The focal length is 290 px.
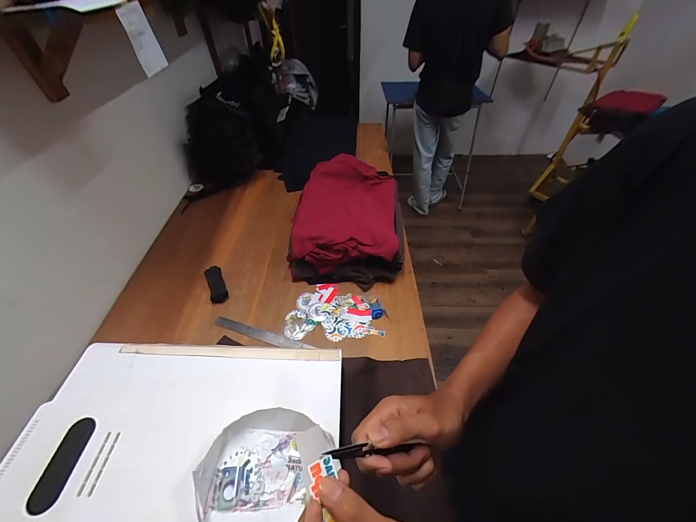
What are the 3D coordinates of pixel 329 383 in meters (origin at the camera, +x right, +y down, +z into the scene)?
(-0.034, 0.229, 0.548)

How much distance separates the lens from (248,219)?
1.078 metres

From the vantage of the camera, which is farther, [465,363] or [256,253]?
[256,253]

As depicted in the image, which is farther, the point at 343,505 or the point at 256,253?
the point at 256,253

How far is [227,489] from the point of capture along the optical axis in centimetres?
42.0

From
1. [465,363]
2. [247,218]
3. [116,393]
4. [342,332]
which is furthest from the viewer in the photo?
[247,218]

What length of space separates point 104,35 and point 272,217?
0.642m

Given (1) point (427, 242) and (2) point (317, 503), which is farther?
(1) point (427, 242)

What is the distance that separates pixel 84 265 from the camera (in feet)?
2.728

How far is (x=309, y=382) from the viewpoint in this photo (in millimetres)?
547

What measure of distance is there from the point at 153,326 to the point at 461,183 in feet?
8.557

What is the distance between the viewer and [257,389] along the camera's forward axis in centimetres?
53.7

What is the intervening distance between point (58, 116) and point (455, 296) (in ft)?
6.140

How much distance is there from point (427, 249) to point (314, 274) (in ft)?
4.613

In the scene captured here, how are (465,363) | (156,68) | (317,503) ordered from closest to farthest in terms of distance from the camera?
(317,503) < (465,363) < (156,68)

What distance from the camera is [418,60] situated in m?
1.764

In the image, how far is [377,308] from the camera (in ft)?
2.764

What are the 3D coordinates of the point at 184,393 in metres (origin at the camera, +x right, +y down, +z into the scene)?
(-0.290, 0.235, 0.521)

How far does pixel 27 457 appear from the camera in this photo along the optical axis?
455mm

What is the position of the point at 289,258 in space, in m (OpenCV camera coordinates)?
(-0.180, -0.009, 0.908)

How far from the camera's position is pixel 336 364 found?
567 mm

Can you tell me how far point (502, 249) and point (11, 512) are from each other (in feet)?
7.954

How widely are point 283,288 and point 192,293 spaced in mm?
272
